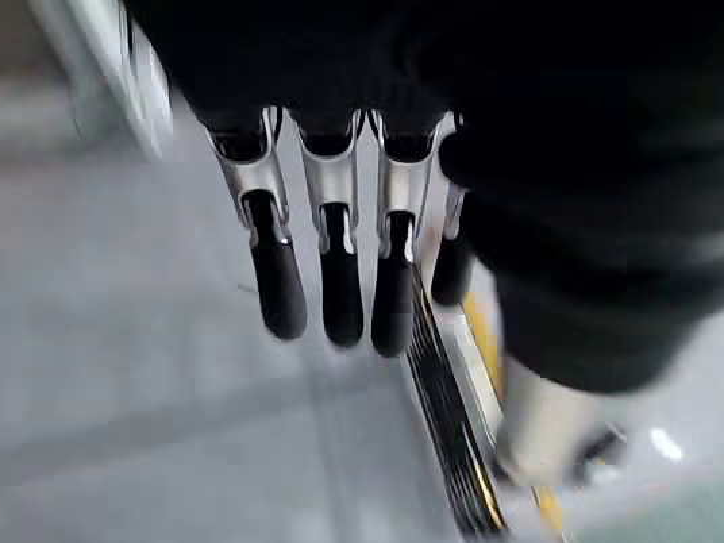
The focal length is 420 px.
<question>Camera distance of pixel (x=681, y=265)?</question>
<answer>about 6.0 centimetres</answer>
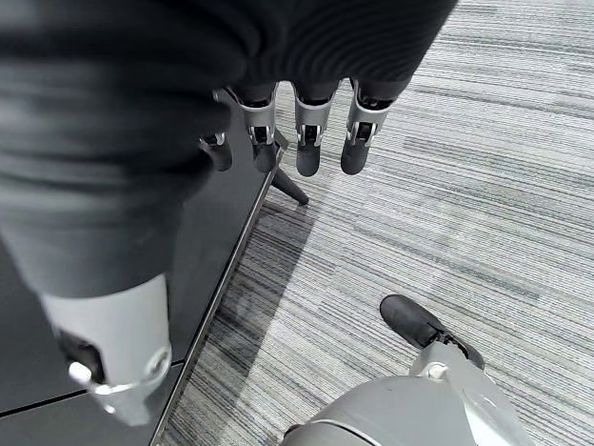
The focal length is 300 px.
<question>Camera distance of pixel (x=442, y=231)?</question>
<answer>about 59.9 centimetres</answer>
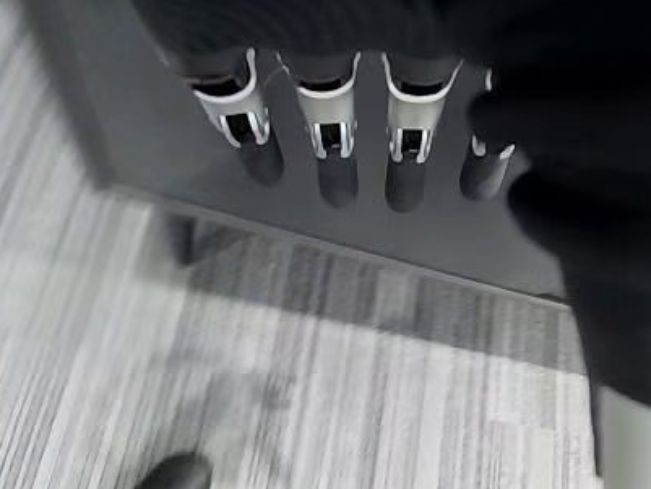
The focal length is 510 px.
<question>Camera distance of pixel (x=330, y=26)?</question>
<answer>about 7.7 centimetres</answer>
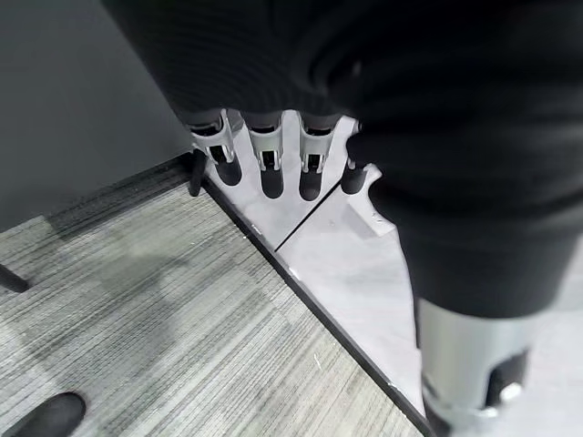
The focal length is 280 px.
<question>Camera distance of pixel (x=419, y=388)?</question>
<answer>about 68.2 centimetres</answer>
